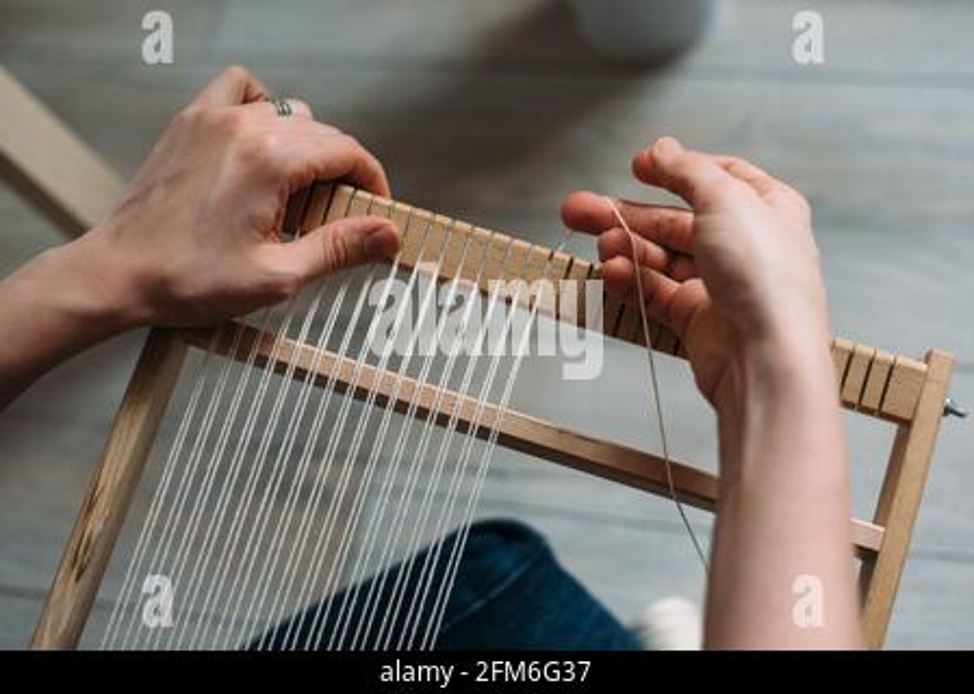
the wooden dowel seen at [489, 417] width, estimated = 0.017 metres
the wooden dowel seen at [489, 417] actual length = 0.422 metres
true width of the loom wooden leg seen at [109, 493] = 0.026 metres
Euclidean distance the blue jeans seen at [487, 599] to the loom wooden leg seen at [109, 493] = 0.236 metres
